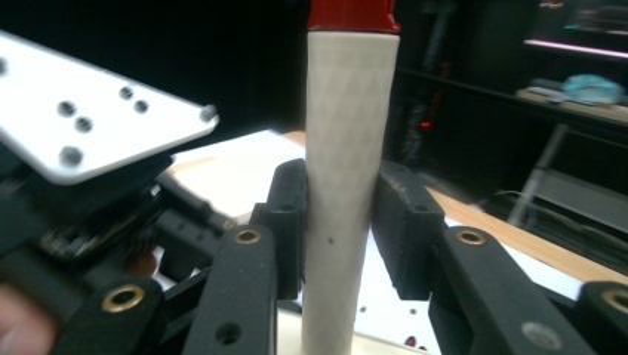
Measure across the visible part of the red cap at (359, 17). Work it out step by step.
Real size ≈ 2.0 cm
Opposite edges: (310, 17), (393, 17)
Size in pixels = 393 - 310 = 83 px
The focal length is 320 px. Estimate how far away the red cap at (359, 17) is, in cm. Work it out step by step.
Distance from the camera = focal length * real size / size in pixels = 320 * 2.0 / 83 = 7.7 cm
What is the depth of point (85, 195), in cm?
12.0
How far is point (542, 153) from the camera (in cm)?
146.8
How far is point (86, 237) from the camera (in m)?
0.123
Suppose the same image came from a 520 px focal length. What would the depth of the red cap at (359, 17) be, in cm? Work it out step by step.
Distance from the camera = focal length * real size / size in pixels = 520 * 2.0 / 83 = 12.5 cm
